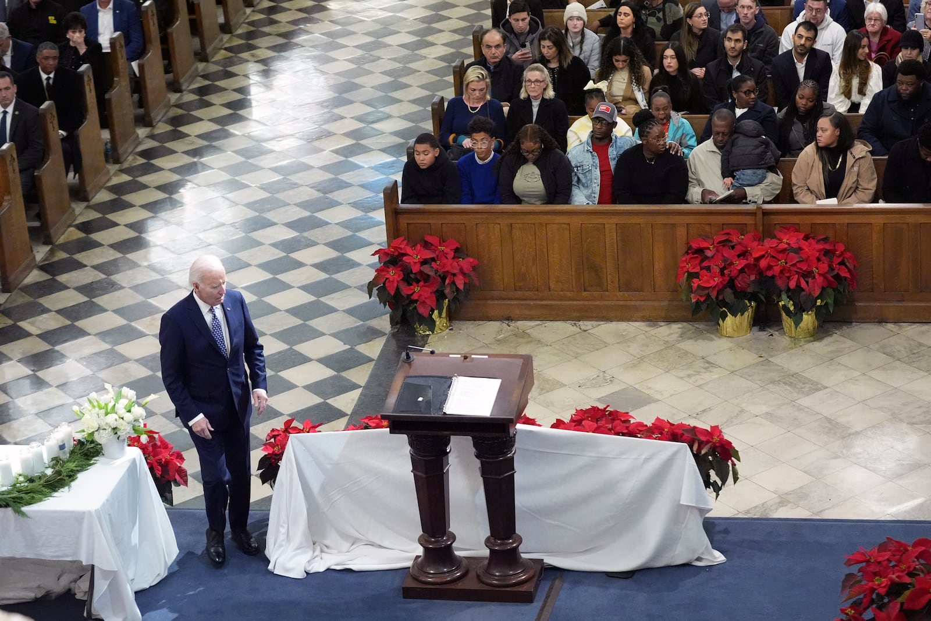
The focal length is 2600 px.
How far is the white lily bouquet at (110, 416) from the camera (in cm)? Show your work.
Endpoints: (73, 411), (145, 411)
Real size ≈ 29.5 cm
Size in pixels = 145 - 73 = 72 px
Distance = focal length × real size / size in pixels = 2600 × 29.5 / 72 = 1065.3 cm
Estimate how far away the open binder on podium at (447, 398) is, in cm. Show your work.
Endpoints: (399, 394), (496, 397)
Real size ≈ 36.4 cm
Size in pixels = √((496 - 399)² + (397 - 394)²) = 97 px
Distance = focal length × real size / size in pixels = 2600 × 36.4 / 97 = 975.7 cm
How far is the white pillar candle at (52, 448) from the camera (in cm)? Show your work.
Endpoints: (52, 433), (48, 466)
Real size ≈ 13.4 cm
Size in pixels = √((52 - 48)² + (466 - 433)²) = 33 px
Distance = focal length × real size / size in pixels = 2600 × 13.4 / 33 = 1055.8 cm
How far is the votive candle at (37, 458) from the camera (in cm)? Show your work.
Endpoints: (35, 442), (41, 472)
Real size ≈ 12.4 cm
Size in pixels = √((41 - 35)² + (472 - 442)²) = 31 px
Distance = focal length × real size / size in pixels = 2600 × 12.4 / 31 = 1040.0 cm
